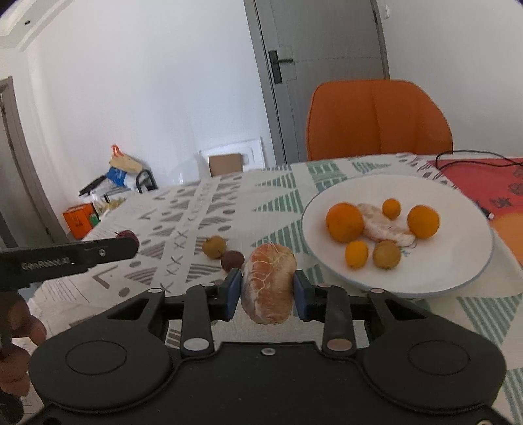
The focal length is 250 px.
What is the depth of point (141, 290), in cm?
25.1
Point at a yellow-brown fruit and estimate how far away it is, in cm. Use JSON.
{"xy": [214, 247], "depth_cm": 27.3}
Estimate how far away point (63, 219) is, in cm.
200.1
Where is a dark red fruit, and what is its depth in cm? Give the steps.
Location: (232, 260)
Edge pixels: (221, 264), (243, 256)
Apparent span = √((243 − 221)² + (264 − 256)²) = 23 px
Real span ≈ 2.5 cm
Depth = focal length × real span / apparent span = 250 × 2.5 / 23 = 27.2 cm
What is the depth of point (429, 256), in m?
0.20
